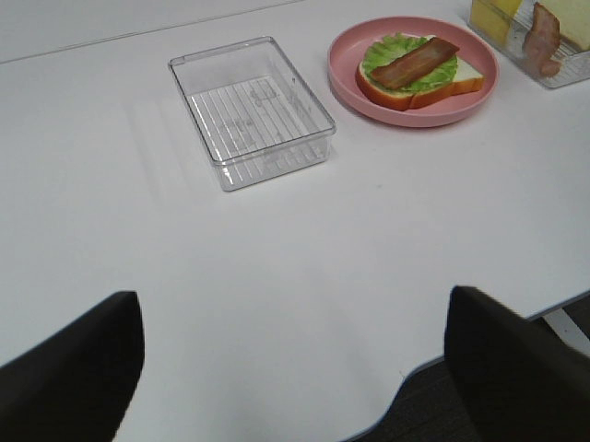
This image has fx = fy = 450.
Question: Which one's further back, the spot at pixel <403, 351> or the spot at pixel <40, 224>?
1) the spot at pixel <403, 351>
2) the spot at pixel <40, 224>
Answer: 2

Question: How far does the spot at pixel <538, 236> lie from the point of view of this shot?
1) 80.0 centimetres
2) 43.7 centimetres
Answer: 2

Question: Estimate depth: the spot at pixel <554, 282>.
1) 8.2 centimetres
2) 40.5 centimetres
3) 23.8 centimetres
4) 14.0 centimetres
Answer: 2

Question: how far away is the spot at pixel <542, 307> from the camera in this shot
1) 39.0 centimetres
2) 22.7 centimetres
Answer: 1

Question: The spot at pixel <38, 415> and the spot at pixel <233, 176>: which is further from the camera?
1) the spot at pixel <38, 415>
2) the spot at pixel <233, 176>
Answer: 2

